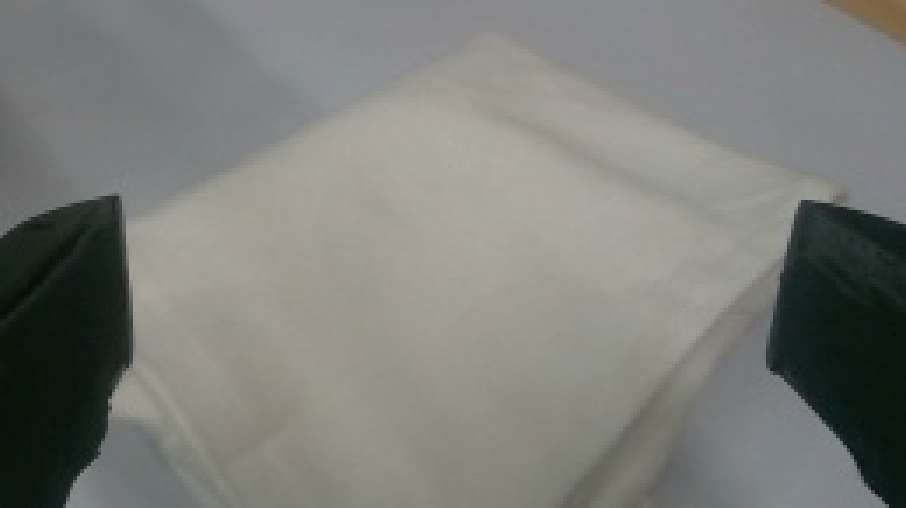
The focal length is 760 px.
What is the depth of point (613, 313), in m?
0.179
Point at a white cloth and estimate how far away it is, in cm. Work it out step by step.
Position in the image: (449, 296)
Edges: (223, 175), (659, 467)
Apparent size = √((659 - 223)² + (467 - 175)²) = 525 px
Real size ≈ 13.3 cm
Depth = focal length · real size / apparent size = 760 · 13.3 / 525 = 19.3 cm
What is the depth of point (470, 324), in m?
0.183
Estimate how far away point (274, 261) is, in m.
0.197
